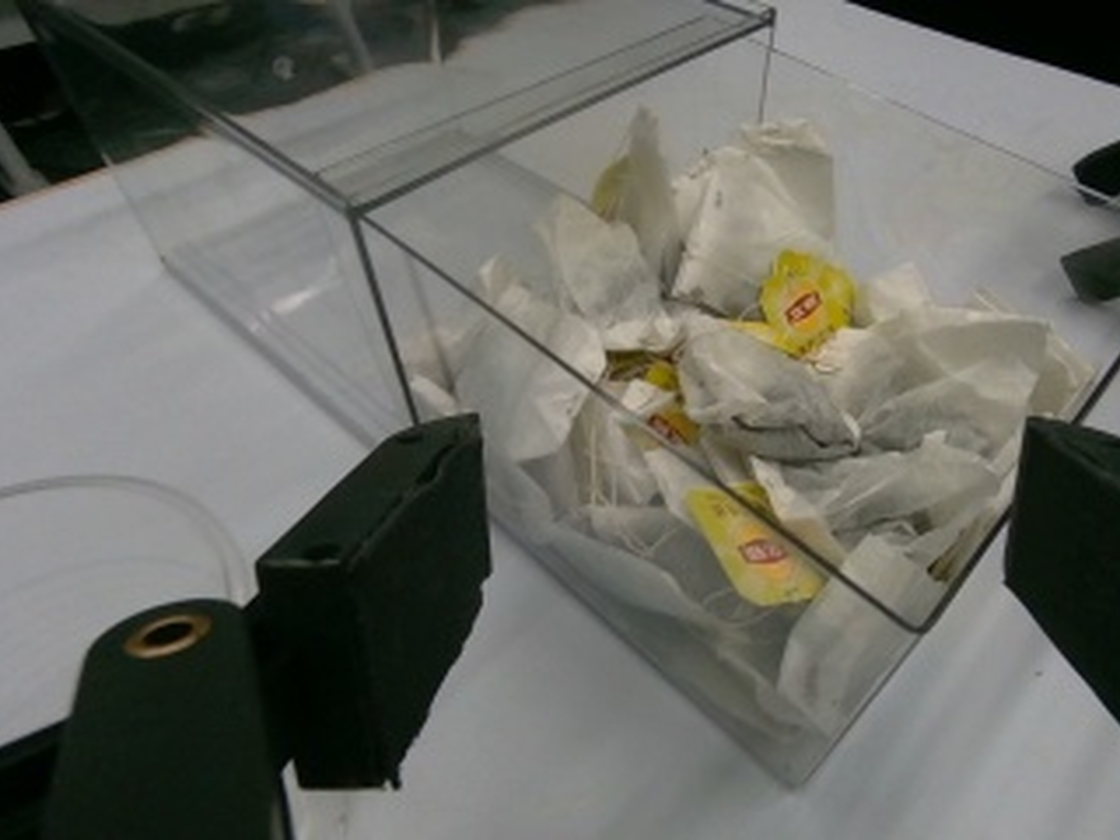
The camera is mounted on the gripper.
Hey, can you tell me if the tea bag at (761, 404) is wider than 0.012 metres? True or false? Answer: true
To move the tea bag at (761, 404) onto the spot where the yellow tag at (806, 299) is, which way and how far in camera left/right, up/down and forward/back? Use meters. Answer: 0.02 metres to the right, 0.03 metres up, 0.06 metres forward
